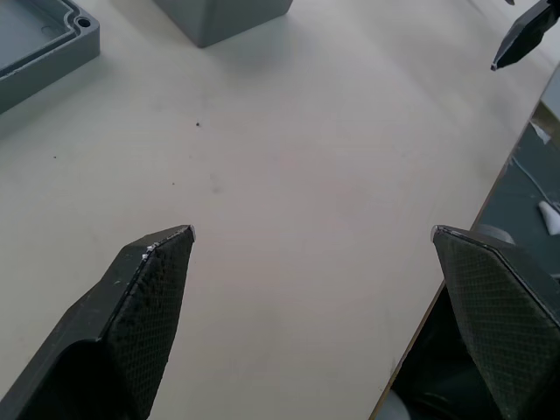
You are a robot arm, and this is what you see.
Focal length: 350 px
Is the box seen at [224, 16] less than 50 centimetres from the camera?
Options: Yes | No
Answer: Yes
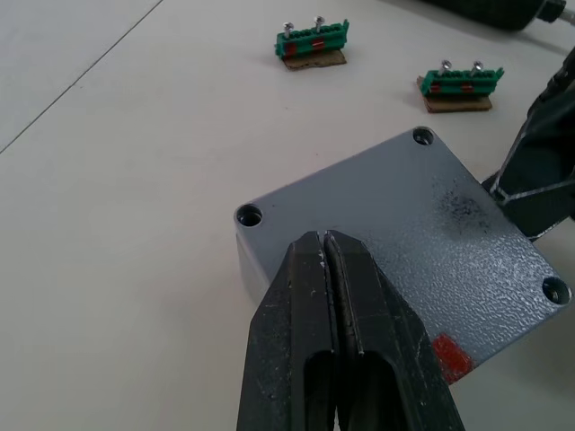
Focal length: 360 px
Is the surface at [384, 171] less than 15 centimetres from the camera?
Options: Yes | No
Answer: Yes
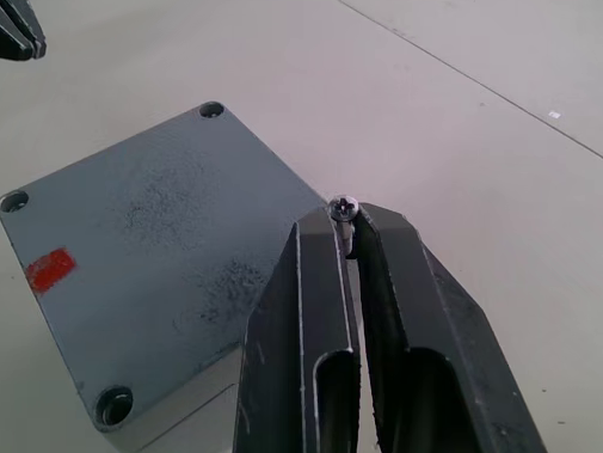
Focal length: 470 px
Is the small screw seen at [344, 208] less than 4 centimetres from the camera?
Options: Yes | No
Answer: No
